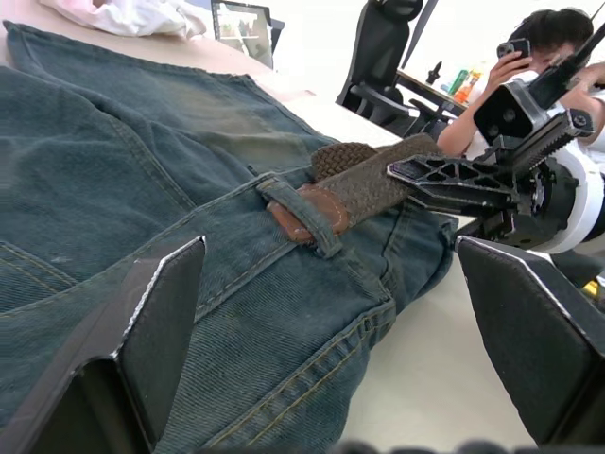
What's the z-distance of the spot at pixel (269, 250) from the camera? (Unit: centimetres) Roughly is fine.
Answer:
Roughly 18 cm.
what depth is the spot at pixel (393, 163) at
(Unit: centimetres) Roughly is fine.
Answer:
Somewhere near 22 cm.
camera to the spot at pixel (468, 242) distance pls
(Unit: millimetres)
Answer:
Around 100 mm.
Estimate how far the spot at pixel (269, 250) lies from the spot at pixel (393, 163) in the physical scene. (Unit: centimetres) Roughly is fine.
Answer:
My estimate is 10 cm.
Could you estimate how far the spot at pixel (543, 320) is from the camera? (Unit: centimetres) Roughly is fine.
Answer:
About 7 cm from the camera.
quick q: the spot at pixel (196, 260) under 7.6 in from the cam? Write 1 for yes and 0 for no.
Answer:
1
